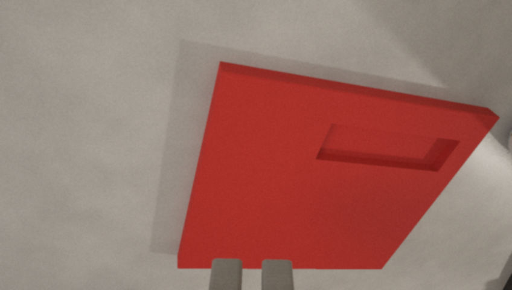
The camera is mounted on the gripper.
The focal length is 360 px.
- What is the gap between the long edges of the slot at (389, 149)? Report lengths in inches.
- Around 0.8 inches
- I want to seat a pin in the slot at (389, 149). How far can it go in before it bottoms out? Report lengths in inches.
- Around 0.2 inches
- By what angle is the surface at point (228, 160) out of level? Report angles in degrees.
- Around 0°
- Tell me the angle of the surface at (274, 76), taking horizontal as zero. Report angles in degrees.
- Around 90°
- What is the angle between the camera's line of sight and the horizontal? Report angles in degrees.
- Around 50°
